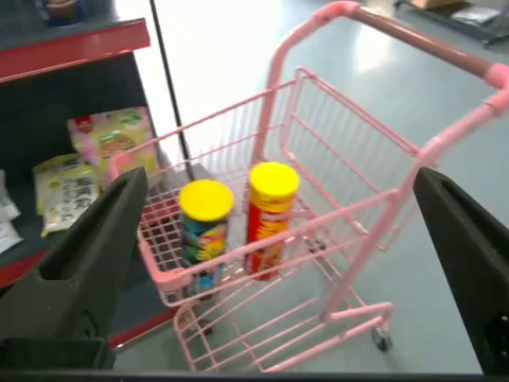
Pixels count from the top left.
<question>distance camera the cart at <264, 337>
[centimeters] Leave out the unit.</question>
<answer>103.2</answer>
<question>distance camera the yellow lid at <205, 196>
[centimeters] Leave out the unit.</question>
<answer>43.9</answer>
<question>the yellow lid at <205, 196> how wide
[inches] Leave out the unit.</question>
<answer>2.7</answer>
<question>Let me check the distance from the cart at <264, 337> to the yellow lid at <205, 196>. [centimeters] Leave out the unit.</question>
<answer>73.1</answer>
